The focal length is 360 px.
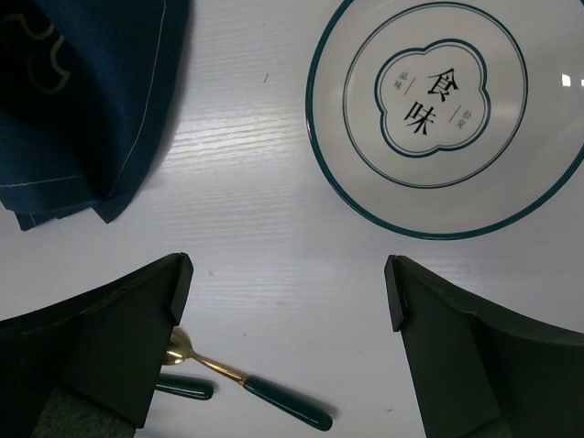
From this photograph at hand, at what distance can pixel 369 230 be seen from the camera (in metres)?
0.269

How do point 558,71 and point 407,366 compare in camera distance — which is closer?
point 558,71

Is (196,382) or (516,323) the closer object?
(516,323)

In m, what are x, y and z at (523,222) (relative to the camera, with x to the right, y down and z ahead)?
(0.164, 0.002, 0.248)

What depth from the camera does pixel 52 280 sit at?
1.086 feet

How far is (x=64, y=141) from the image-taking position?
0.260 m

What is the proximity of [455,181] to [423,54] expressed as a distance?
0.088 metres

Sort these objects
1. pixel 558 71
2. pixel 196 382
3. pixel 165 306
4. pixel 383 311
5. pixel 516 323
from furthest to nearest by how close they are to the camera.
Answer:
pixel 196 382 > pixel 383 311 > pixel 558 71 > pixel 165 306 > pixel 516 323

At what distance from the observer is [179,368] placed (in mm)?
335

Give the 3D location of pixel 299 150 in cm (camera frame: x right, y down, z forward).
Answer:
(0.5, -5.0, 26.2)

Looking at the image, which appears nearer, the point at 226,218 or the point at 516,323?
the point at 516,323

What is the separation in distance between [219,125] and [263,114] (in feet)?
0.114

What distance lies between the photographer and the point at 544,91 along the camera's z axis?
0.223m

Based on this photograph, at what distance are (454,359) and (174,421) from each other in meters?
0.347

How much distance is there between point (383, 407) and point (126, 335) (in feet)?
0.898

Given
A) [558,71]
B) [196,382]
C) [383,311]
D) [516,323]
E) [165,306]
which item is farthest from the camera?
[196,382]

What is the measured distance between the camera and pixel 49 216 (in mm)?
305

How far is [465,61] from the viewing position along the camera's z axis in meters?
0.227

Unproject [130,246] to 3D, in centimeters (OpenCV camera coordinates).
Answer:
(-13.7, 2.3, 30.8)

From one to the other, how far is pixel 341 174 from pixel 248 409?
0.769 feet

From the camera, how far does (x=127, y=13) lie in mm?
220

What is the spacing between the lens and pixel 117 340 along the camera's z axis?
0.099 metres

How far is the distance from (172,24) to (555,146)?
0.267 m
